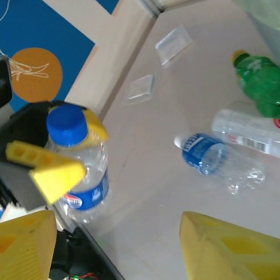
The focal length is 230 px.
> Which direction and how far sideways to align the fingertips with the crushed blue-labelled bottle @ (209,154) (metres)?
right by 0.149 metres
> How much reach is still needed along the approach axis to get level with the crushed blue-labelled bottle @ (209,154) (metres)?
0.251 metres
